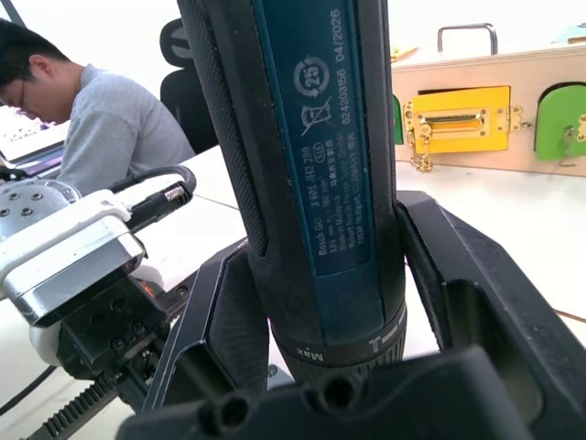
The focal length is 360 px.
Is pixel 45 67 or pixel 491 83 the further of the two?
pixel 45 67

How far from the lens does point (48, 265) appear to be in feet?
0.398

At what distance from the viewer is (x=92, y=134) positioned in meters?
0.809

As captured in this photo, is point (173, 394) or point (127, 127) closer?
point (173, 394)

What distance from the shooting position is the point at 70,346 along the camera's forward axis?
0.122m

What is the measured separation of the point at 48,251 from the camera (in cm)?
12.3

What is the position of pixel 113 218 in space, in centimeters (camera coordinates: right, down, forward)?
(-6.8, 0.0, 13.5)

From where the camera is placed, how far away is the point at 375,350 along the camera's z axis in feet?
0.285

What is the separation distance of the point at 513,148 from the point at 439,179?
7.8 centimetres

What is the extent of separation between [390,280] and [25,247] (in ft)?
0.396

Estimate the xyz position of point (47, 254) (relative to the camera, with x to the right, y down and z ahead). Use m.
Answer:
(-0.085, 0.013, 0.123)

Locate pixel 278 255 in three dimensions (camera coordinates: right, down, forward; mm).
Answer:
(-3, 8, 72)

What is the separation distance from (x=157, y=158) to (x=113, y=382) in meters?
0.848

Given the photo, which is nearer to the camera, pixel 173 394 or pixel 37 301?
pixel 173 394

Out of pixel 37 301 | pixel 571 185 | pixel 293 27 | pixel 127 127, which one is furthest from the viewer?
pixel 127 127

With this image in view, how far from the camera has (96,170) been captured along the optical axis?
81.3cm

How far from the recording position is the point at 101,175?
82.0cm

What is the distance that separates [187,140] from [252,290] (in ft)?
3.000

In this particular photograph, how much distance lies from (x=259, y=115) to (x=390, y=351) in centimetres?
6.6

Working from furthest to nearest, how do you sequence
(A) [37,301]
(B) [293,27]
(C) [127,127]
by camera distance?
(C) [127,127] → (A) [37,301] → (B) [293,27]

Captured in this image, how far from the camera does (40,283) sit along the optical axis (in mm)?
118

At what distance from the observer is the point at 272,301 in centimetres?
8.1
